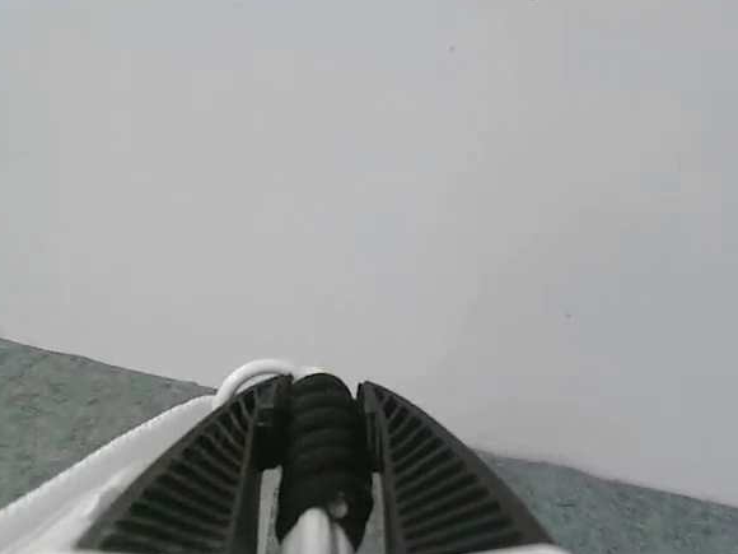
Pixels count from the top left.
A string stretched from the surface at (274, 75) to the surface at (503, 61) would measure 5.2 inches.
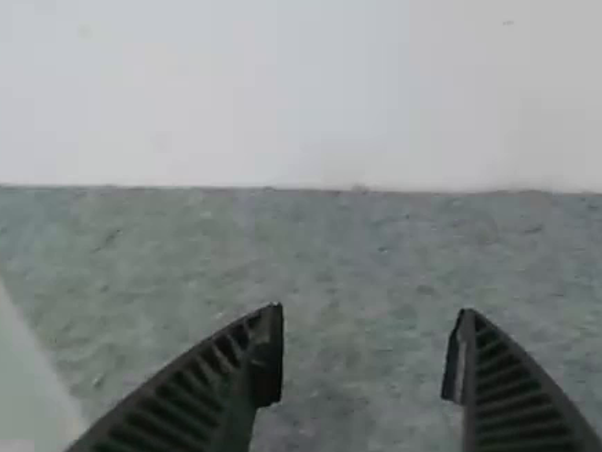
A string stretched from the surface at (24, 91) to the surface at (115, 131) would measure 2.4 inches.
